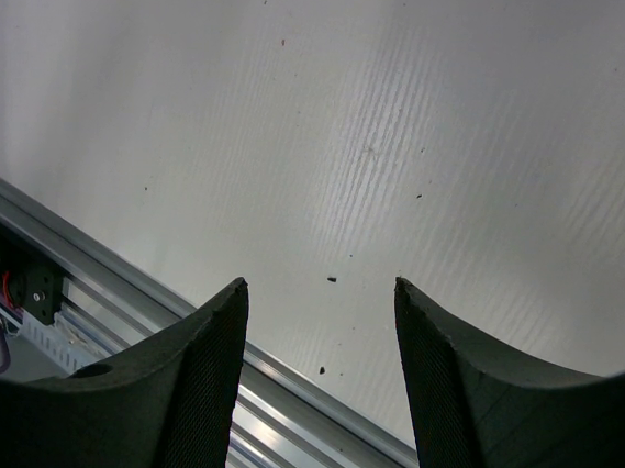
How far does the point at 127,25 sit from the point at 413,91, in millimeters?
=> 217 mm
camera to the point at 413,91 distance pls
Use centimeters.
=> 22.5 cm
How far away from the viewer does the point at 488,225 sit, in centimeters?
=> 22.3 cm
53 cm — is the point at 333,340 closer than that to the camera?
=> Yes
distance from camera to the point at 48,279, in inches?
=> 16.4 in
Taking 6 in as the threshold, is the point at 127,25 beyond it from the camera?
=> Yes
